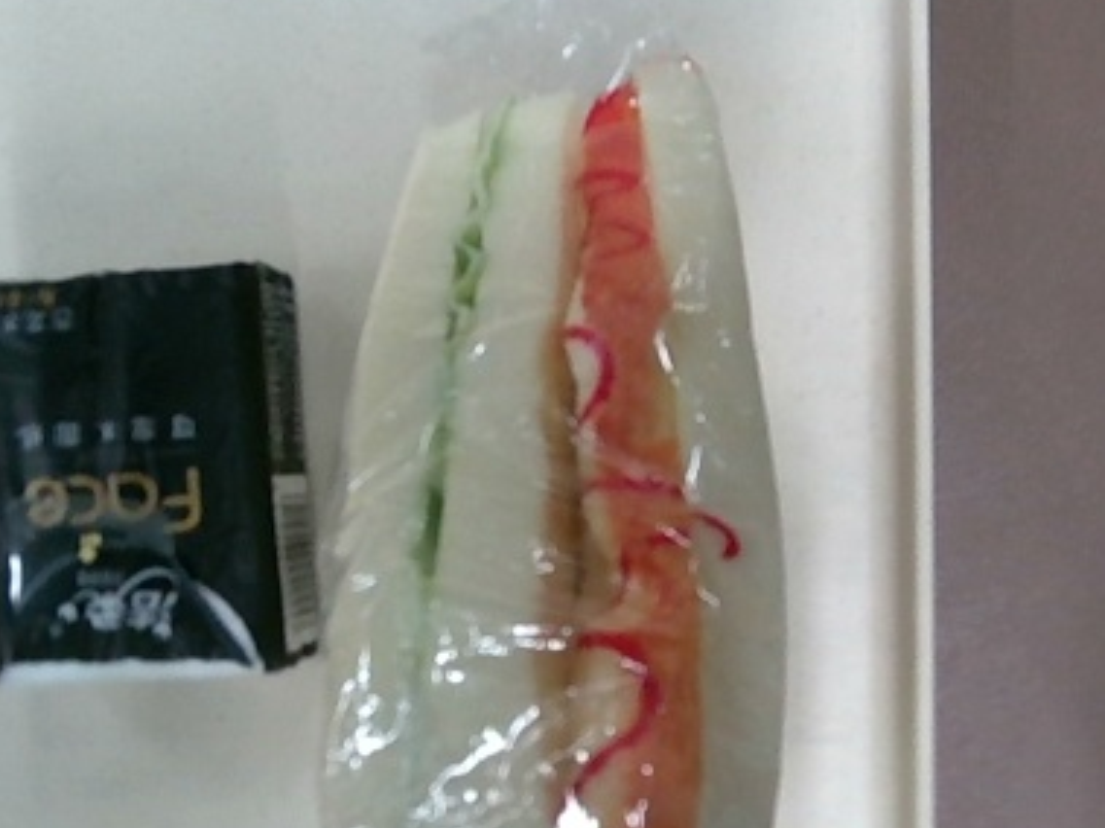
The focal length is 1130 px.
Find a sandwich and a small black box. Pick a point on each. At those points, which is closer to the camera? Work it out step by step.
Sandwich: pixel (558, 616), depth ≈ 10.1 cm
Small black box: pixel (144, 473), depth ≈ 19.4 cm
Depths: 10.1 < 19.4
Closer: sandwich
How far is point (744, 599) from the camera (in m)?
0.106
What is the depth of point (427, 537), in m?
0.104
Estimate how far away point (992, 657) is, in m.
0.219
